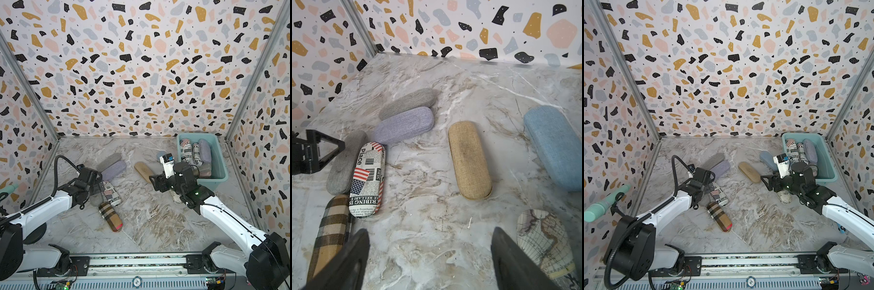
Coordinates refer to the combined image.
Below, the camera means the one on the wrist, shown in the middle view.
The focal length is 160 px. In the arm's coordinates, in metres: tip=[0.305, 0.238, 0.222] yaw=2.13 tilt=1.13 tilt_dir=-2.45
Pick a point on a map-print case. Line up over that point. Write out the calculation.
Map-print case: pixel (543, 245)
Spot straight below the gripper: (466, 261)
Error right in the image ≈ 0.102 m
Error up in the image ≈ 0.013 m
Image right, in the arm's axes = (cos(yaw), sin(yaw)) = (cos(2.13), sin(2.13)) = (-0.531, 0.848)
Image up, in the arm's axes = (-sin(yaw), cos(yaw)) = (-0.848, -0.531)
Move = error right · image right + error up · image up = 0.102 · (-0.531, 0.848) + 0.013 · (-0.848, -0.531) = (-0.065, 0.080) m
New position = tip + move = (0.305, 0.238) + (-0.065, 0.080) = (0.240, 0.318) m
Distance to move = √((-0.065)² + 0.080²) = 0.103 m
Lined up already (within 0.02 m)? 0.103 ≥ 0.02, so no
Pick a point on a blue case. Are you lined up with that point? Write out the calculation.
Blue case: pixel (560, 147)
Spot straight below the gripper: (466, 261)
Error right in the image ≈ 0.173 m
Error up in the image ≈ 0.138 m
Image right, in the arm's axes = (cos(yaw), sin(yaw)) = (cos(2.13), sin(2.13)) = (-0.531, 0.848)
Image up, in the arm's axes = (-sin(yaw), cos(yaw)) = (-0.848, -0.531)
Move = error right · image right + error up · image up = 0.173 · (-0.531, 0.848) + 0.138 · (-0.848, -0.531) = (-0.209, 0.073) m
New position = tip + move = (0.305, 0.238) + (-0.209, 0.073) = (0.096, 0.311) m
Distance to move = √((-0.209)² + 0.073²) = 0.221 m
Lined up (within 0.02 m)? 0.221 ≥ 0.02, so no
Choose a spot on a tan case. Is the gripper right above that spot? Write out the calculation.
Tan case: pixel (468, 161)
Spot straight below the gripper: (466, 261)
Error right in the image ≈ 0.026 m
Error up in the image ≈ 0.140 m
Image right, in the arm's axes = (cos(yaw), sin(yaw)) = (cos(2.13), sin(2.13)) = (-0.531, 0.848)
Image up, in the arm's axes = (-sin(yaw), cos(yaw)) = (-0.848, -0.531)
Move = error right · image right + error up · image up = 0.026 · (-0.531, 0.848) + 0.140 · (-0.848, -0.531) = (-0.133, -0.052) m
New position = tip + move = (0.305, 0.238) + (-0.133, -0.052) = (0.172, 0.186) m
Distance to move = √((-0.133)² + (-0.052)²) = 0.143 m
Lined up (within 0.02 m)? 0.143 ≥ 0.02, so no
